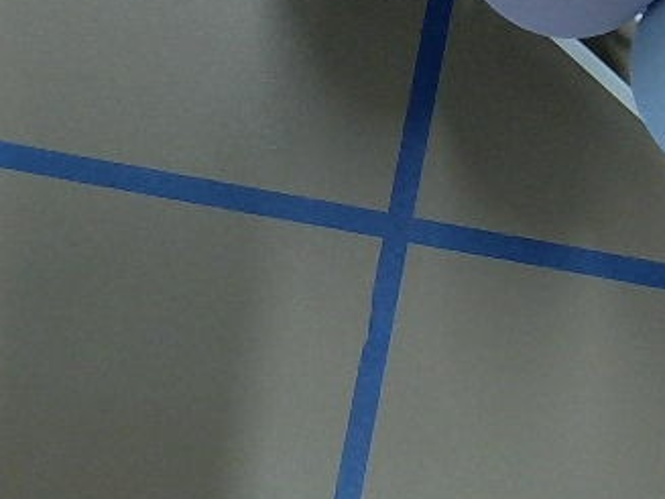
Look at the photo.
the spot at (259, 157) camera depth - 36.2 cm.
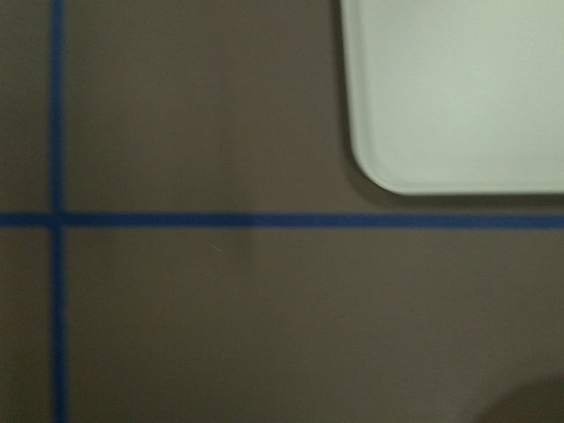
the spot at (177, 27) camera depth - 30.6 cm.
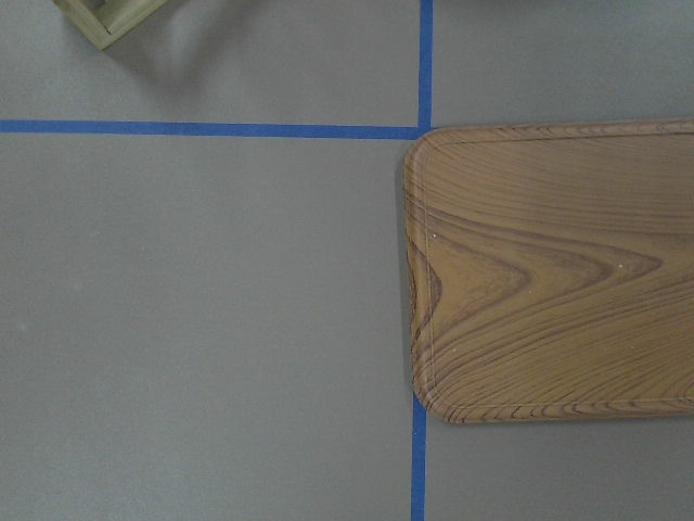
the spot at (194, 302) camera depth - 38.4 cm.
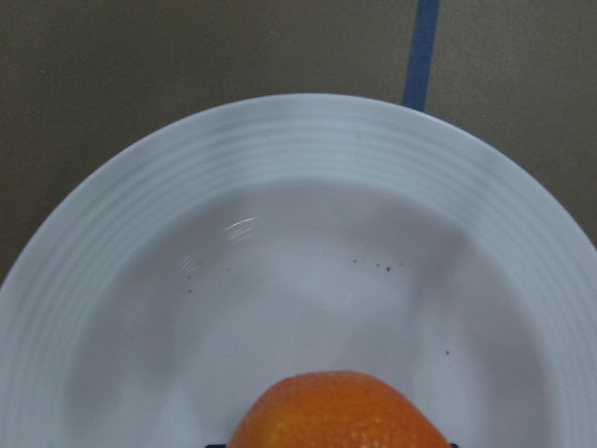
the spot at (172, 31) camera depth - 19.1 cm.
